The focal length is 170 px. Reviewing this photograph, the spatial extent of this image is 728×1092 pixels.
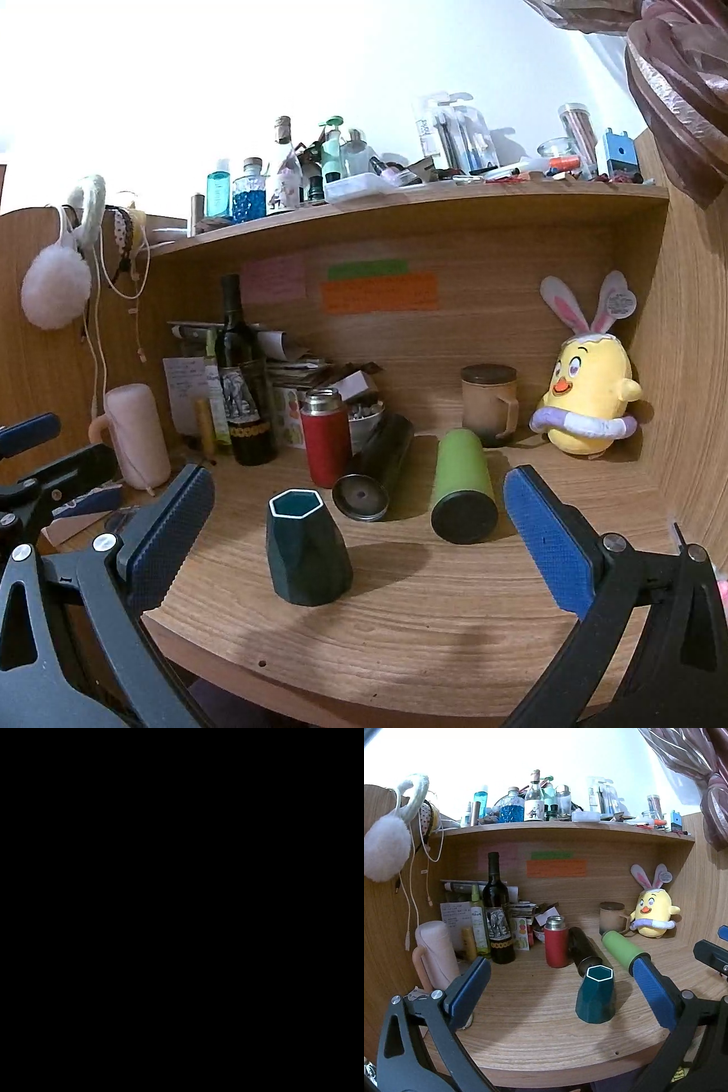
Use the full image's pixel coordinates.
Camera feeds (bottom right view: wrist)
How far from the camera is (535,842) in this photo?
56.4 cm

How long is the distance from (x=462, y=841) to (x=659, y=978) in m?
0.546

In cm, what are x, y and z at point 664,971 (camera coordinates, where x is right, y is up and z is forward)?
(29.9, -16.1, 33.9)

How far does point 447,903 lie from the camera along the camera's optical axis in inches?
16.84

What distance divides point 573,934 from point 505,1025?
0.323 m

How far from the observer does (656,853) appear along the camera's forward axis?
57.7 centimetres

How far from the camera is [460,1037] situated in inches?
8.04

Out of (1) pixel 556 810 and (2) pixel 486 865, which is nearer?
(1) pixel 556 810

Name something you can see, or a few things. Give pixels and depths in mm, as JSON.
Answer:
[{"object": "pink mug", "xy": [437, 952], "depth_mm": 288}, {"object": "brown mug", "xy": [611, 918], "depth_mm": 547}, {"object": "black flask", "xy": [583, 952], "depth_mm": 387}, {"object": "green flask", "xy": [621, 952], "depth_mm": 382}, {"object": "dark teal hexagonal cup", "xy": [596, 997], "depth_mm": 231}, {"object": "red thermos", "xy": [556, 942], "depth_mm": 406}]

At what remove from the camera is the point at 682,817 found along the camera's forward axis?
15.04 inches

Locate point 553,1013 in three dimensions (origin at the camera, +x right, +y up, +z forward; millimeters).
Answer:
(9, -190, 274)

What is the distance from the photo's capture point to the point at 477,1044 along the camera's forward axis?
19.6 centimetres

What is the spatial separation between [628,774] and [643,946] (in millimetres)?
710

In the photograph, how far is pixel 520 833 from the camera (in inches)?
16.33

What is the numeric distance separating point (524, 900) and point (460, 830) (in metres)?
0.340

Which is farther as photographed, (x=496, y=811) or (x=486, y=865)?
(x=486, y=865)

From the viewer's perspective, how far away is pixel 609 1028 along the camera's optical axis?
0.731 feet

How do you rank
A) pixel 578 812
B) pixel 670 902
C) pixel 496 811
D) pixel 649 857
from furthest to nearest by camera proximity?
pixel 649 857, pixel 670 902, pixel 496 811, pixel 578 812
